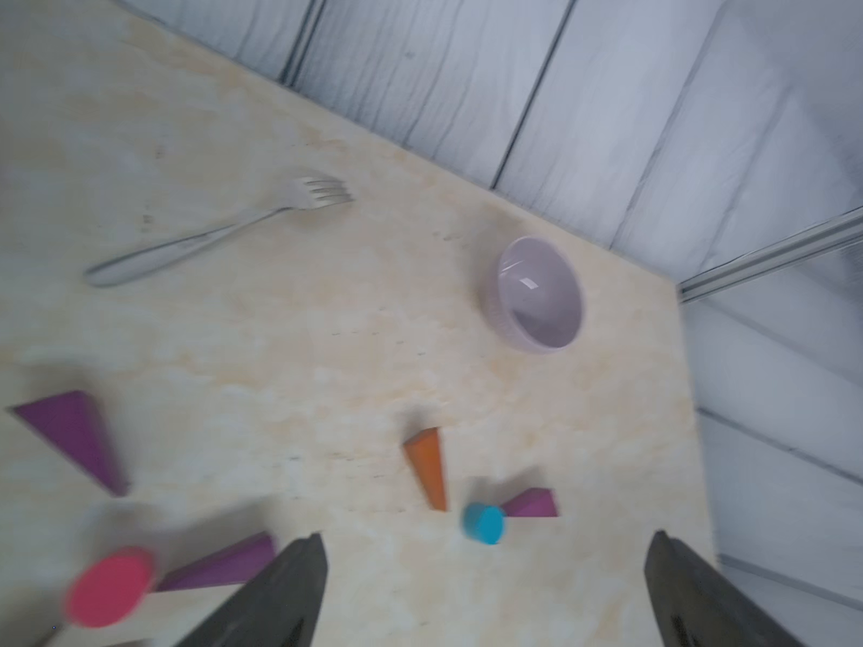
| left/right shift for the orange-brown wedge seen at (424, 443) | 4.1 cm to the left. |
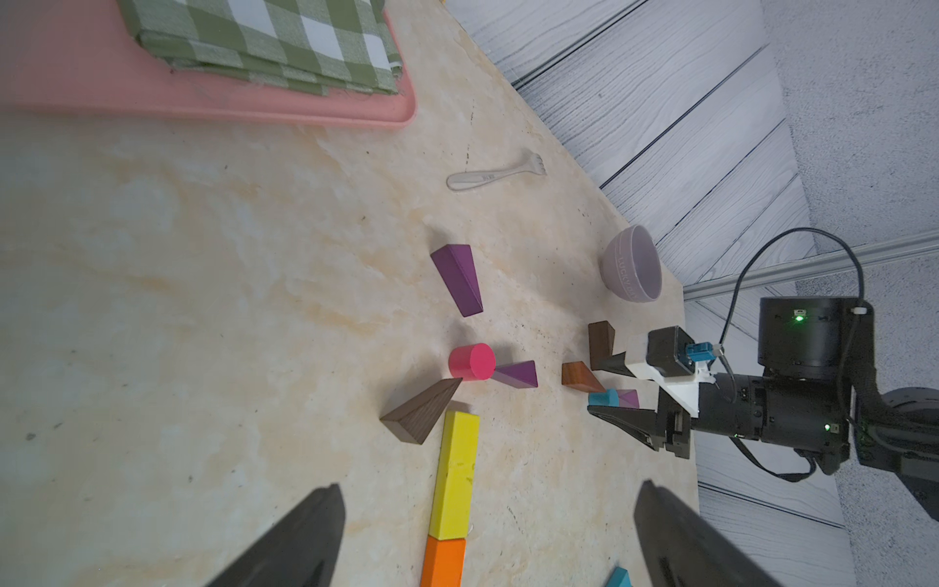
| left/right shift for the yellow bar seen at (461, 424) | 1.6 cm to the left. |
